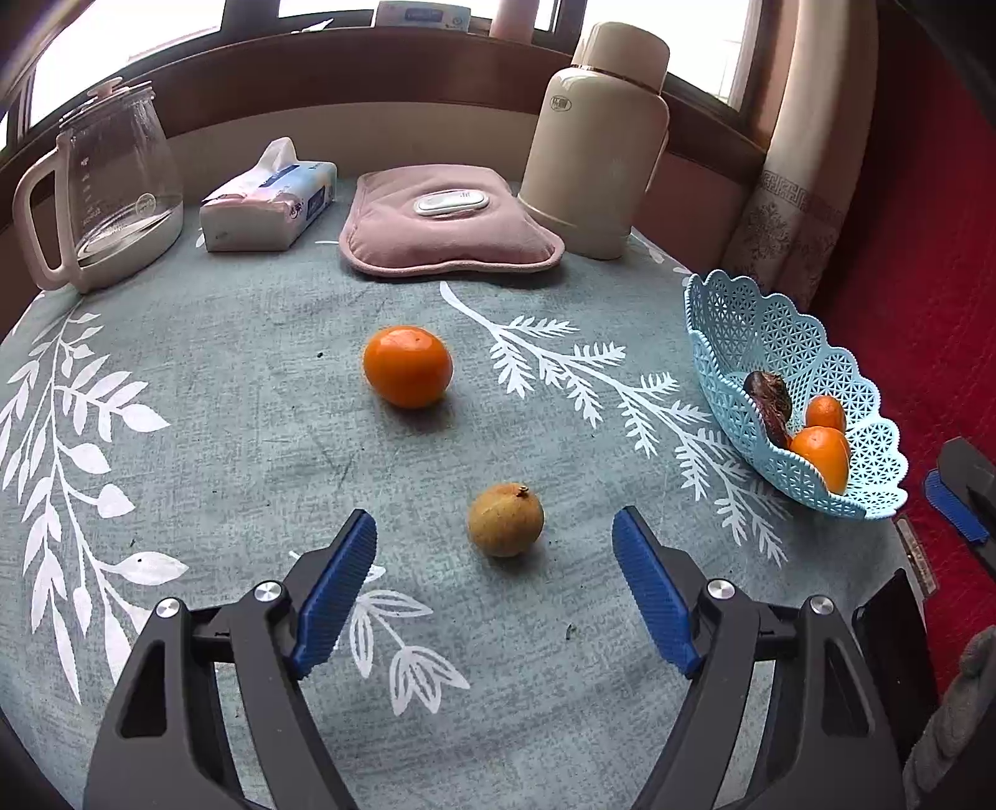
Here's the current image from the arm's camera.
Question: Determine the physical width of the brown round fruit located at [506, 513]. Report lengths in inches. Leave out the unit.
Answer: 1.1

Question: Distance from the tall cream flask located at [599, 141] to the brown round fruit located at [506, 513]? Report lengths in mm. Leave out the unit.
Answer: 317

